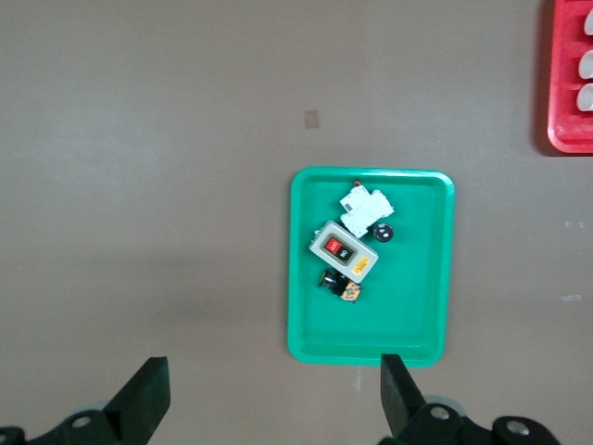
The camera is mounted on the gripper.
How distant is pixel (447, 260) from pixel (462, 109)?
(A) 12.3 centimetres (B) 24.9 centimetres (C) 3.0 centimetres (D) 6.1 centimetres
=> (B) 24.9 centimetres
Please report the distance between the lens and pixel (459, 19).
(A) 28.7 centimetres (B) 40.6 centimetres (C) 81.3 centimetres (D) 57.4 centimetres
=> (D) 57.4 centimetres
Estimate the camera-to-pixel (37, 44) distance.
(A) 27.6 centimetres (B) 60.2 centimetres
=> (B) 60.2 centimetres
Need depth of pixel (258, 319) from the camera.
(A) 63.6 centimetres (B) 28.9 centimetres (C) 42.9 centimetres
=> (A) 63.6 centimetres
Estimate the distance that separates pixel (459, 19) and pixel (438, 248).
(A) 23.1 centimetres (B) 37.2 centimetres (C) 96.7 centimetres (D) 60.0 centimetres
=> (B) 37.2 centimetres
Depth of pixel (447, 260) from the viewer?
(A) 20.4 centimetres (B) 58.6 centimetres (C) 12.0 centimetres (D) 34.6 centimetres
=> (B) 58.6 centimetres
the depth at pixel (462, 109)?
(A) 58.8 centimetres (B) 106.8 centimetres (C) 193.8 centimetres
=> (A) 58.8 centimetres
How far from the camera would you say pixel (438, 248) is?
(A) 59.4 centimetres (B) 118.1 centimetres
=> (A) 59.4 centimetres
